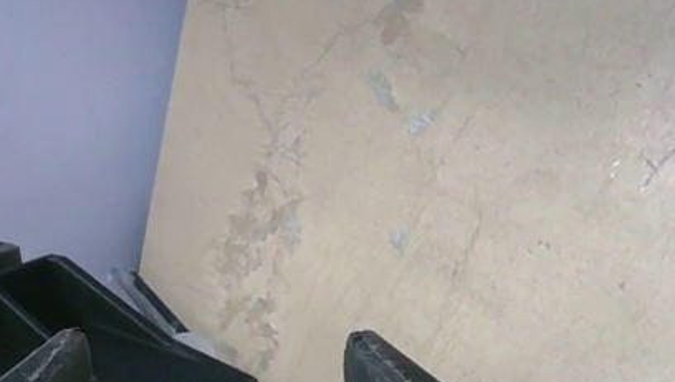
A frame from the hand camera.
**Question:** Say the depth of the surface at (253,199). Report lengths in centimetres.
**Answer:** About 56.9 cm

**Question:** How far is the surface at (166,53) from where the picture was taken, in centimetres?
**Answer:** About 72.0 cm

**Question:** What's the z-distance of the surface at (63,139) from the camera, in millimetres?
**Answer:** About 686 mm

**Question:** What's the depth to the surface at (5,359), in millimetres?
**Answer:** About 170 mm

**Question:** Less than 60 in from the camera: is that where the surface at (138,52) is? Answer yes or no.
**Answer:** Yes

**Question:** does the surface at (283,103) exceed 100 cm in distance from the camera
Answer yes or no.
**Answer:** No

